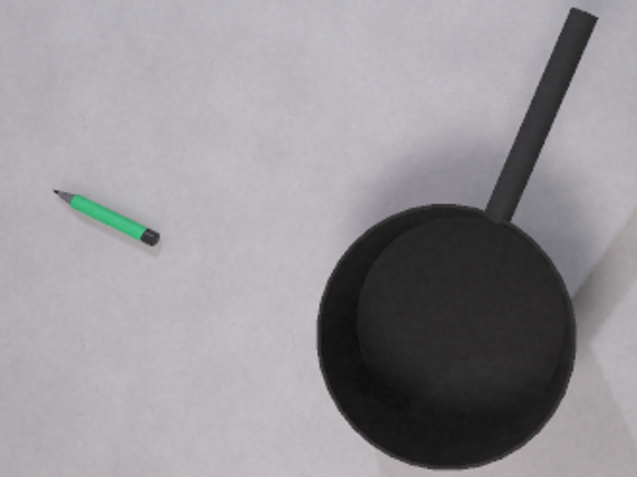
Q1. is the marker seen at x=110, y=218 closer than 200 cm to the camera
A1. yes

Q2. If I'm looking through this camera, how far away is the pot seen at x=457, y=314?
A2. I'd say 73.1 cm.

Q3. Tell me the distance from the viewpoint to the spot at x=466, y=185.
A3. 73.3 cm.

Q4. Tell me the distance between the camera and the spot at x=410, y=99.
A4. Its depth is about 74.8 cm.

